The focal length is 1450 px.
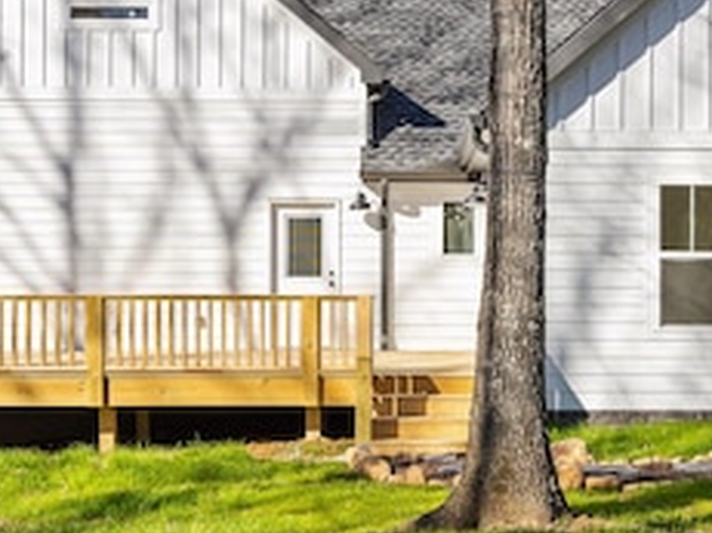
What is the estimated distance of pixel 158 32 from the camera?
16.6 meters

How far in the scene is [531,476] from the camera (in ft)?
30.4

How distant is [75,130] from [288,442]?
15.2ft

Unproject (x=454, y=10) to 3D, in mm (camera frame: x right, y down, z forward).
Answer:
(1389, -3619, 20253)

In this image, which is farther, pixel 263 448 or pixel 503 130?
pixel 263 448

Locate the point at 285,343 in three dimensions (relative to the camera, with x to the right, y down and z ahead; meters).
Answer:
(-0.71, 0.78, 15.07)

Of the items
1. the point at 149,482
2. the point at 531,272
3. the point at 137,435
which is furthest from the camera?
the point at 137,435

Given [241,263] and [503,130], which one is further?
[241,263]

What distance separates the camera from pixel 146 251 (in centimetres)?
1677

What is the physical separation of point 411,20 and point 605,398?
769 cm

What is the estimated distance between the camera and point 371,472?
469 inches

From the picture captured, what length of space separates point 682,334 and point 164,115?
21.0 feet

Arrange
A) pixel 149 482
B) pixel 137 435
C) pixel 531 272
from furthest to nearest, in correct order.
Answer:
pixel 137 435, pixel 149 482, pixel 531 272

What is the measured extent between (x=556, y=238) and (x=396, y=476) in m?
3.45

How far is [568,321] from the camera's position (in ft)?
46.5

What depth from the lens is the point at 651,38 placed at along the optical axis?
45.6 feet

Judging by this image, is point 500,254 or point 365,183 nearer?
point 500,254

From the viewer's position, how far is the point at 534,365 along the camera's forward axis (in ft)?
30.3

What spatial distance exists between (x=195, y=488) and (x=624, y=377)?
15.1 ft

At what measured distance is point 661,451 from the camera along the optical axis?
12962 millimetres

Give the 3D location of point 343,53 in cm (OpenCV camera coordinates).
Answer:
(-14, -243, 1647)

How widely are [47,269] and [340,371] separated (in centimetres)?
443

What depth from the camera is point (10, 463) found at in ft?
43.5
